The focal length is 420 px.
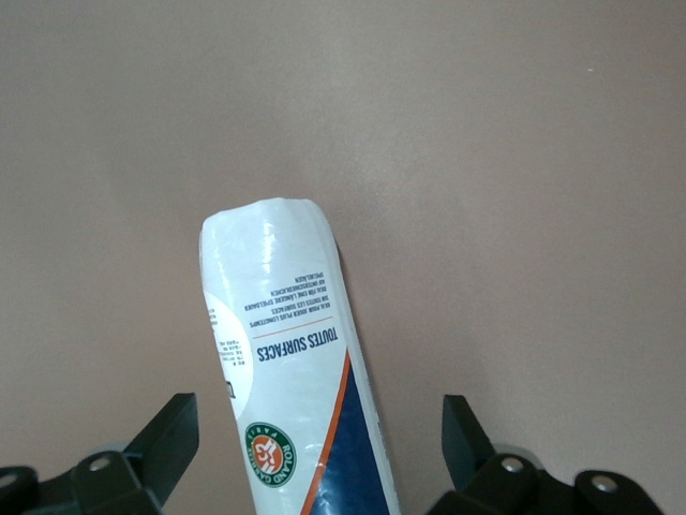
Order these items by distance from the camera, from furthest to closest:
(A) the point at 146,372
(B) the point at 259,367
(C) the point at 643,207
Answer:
(A) the point at 146,372 → (C) the point at 643,207 → (B) the point at 259,367

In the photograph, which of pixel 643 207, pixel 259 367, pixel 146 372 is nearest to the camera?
pixel 259 367

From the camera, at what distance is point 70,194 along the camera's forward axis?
0.921 ft

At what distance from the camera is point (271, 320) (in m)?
0.189

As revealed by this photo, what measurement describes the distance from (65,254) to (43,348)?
66 millimetres

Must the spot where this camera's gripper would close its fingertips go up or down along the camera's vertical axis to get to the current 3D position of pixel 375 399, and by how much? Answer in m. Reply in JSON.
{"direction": "down", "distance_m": 0.023}

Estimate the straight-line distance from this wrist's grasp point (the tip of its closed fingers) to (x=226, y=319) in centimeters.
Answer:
6.5

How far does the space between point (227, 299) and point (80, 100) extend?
20.0cm

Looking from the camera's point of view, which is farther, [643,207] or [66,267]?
[66,267]

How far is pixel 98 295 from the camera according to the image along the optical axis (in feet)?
0.909

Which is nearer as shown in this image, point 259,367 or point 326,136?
point 259,367

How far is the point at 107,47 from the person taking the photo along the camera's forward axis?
280 millimetres

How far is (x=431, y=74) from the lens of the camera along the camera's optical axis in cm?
25.6

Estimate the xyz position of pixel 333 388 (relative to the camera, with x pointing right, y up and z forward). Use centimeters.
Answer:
(-0.6, -5.8, 18.9)

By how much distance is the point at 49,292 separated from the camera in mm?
281

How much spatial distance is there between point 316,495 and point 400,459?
8.6 centimetres

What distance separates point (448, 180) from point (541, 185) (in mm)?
55

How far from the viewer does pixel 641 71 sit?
0.798ft

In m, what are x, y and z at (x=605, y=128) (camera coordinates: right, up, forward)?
(0.154, 0.080, 0.245)

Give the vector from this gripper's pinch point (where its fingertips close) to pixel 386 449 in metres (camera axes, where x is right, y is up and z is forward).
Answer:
(0.035, -0.053, 0.091)

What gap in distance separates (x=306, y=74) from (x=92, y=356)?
0.767 ft

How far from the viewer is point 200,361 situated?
0.881ft

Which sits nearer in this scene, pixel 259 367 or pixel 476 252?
pixel 259 367

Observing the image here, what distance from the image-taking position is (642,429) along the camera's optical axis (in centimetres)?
23.9

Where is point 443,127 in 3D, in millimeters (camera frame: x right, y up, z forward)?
(60, 83, 255)

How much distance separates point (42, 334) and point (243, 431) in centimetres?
18.6

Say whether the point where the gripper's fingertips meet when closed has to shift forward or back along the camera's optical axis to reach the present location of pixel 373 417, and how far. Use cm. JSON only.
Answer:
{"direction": "forward", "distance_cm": 3.7}
